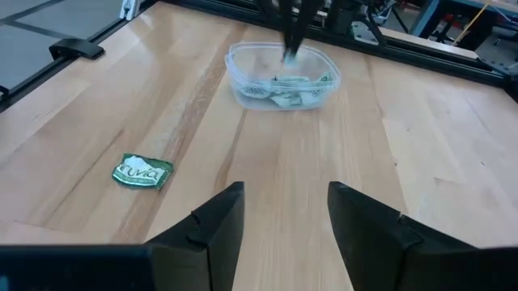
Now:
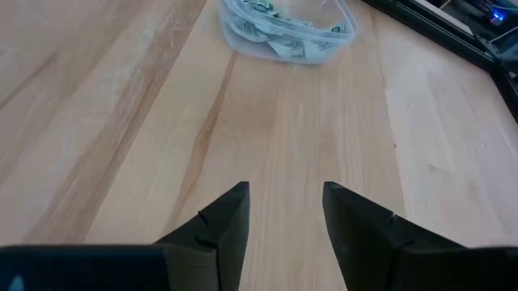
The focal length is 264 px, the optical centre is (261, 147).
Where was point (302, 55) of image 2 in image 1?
[300, 103]
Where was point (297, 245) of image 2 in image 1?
[302, 249]
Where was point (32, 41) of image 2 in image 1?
[109, 124]
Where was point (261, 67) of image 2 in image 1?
[267, 117]
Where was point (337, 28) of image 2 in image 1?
[325, 78]
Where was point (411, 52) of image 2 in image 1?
[409, 83]
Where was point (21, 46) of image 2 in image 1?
[103, 128]
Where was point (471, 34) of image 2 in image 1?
[474, 58]
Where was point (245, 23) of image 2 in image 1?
[251, 87]
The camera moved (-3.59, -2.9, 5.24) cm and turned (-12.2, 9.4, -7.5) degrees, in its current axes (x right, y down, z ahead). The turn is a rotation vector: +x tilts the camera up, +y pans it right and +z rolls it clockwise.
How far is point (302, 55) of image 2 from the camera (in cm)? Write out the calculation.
In image 1: (300, 103)
Lens distortion: small
With the camera's turn undone = (300, 103) rotated by (12.2, -9.4, 7.5) degrees = (267, 46)
Disparity in x = 267 - 302 = -35 px
Pixels from centre = 267 - 261 = 6 px
Depth = (focal length * move right - pixels from centre * move ahead) / disparity = (264 * (-3.59) - 6 * 5.24) / (-35) = (-947.76 - 31.44) / (-35) = -979.2 / (-35) = 28.0 cm
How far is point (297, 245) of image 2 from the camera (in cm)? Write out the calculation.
In image 1: (302, 249)
Lens distortion: small
With the camera's turn undone = (302, 249) rotated by (12.2, -9.4, 7.5) degrees = (248, 189)
Disparity in y = 189 - 245 = -56 px
Pixels from centre = 189 - 147 = 42 px
Depth = (focal length * move down - pixels from centre * move ahead) / disparity = (264 * (-2.9) - 42 * 5.24) / (-56) = (-765.6 - 220.08) / (-56) = -985.68 / (-56) = 17.6 cm
